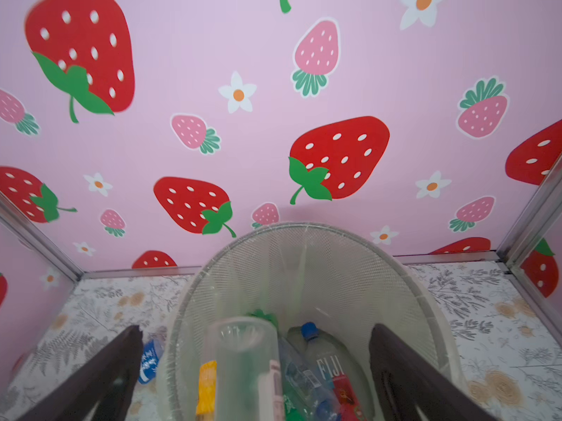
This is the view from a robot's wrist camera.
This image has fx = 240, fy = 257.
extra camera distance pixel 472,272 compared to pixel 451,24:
232 millimetres
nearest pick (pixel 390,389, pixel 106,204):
pixel 390,389
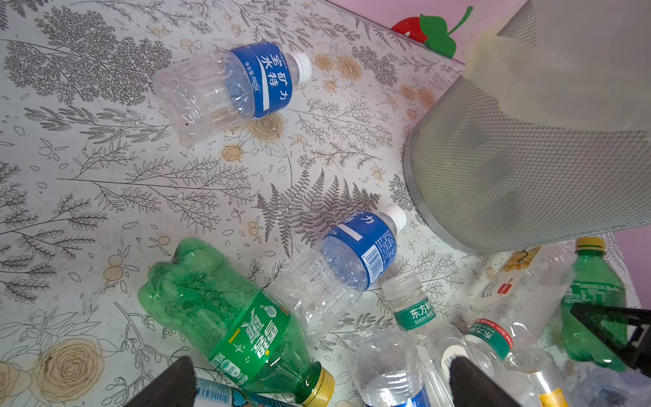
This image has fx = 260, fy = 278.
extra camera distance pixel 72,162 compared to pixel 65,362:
47 millimetres
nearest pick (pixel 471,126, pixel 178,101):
pixel 178,101
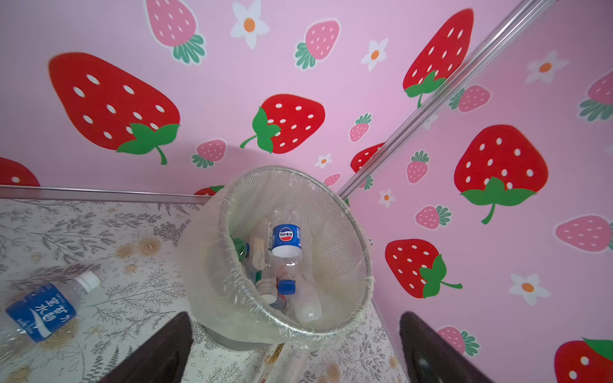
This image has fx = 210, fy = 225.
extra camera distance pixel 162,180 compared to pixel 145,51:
199 millimetres
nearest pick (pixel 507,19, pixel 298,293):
pixel 298,293
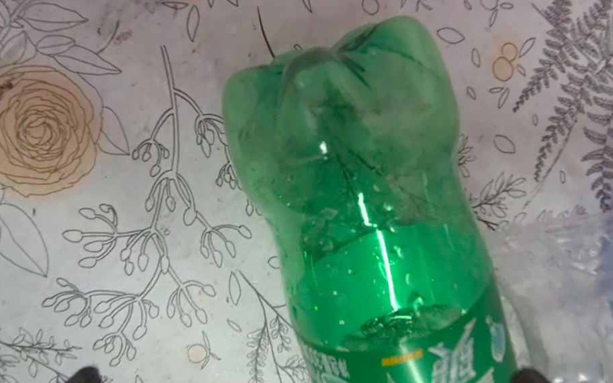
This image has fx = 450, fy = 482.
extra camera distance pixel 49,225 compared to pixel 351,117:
46 millimetres
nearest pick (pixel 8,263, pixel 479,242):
pixel 479,242
